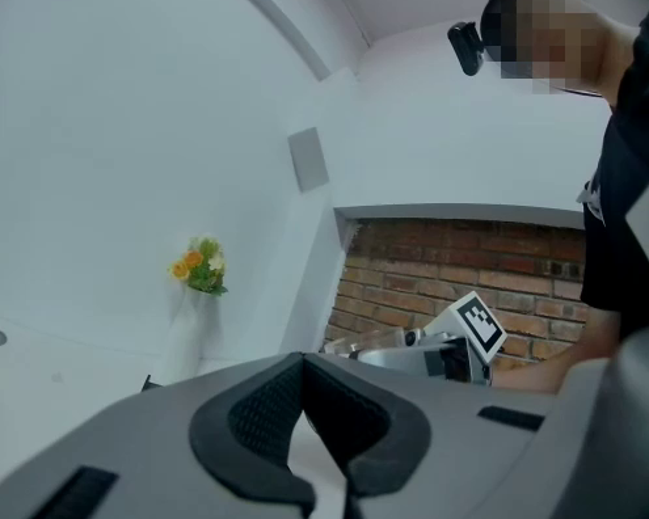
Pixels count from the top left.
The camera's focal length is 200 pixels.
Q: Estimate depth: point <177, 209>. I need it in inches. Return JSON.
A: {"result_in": 16.8}
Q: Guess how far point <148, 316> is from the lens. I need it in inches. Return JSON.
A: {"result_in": 14.9}
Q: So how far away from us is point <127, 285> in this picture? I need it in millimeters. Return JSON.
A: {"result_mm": 338}
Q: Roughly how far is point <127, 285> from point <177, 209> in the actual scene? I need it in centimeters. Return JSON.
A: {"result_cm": 23.1}
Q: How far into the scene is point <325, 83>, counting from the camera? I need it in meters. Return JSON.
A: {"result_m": 0.754}
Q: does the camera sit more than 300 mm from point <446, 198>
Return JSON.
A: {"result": true}
